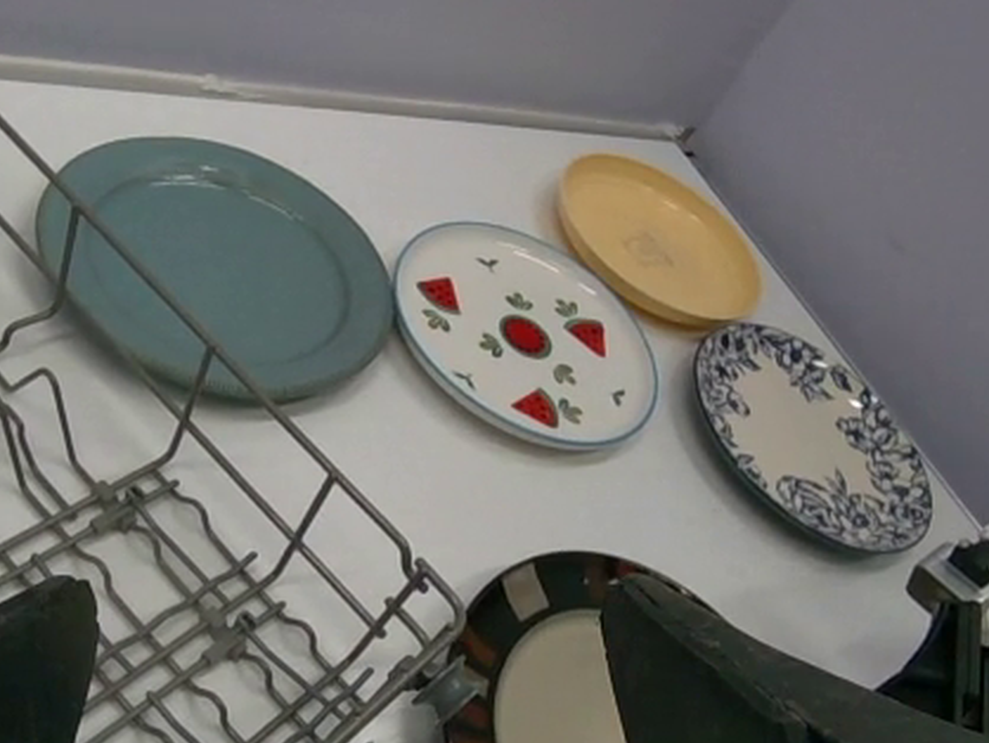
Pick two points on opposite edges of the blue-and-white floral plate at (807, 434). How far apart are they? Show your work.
Actual span ≈ 21.6 cm
Edge pixels: (709, 336), (917, 543)
Span in pixels = √((917 - 709)² + (543 - 336)²) = 293 px
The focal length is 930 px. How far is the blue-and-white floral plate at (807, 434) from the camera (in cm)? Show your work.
Depth = focal length · actual span / span in pixels = 930 · 21.6 / 293 = 68.6 cm
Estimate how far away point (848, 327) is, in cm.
88.4
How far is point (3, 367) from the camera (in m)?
0.48
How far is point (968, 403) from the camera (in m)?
0.80
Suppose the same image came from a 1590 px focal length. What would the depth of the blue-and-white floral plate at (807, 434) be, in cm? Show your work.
Depth = focal length · actual span / span in pixels = 1590 · 21.6 / 293 = 117.2 cm
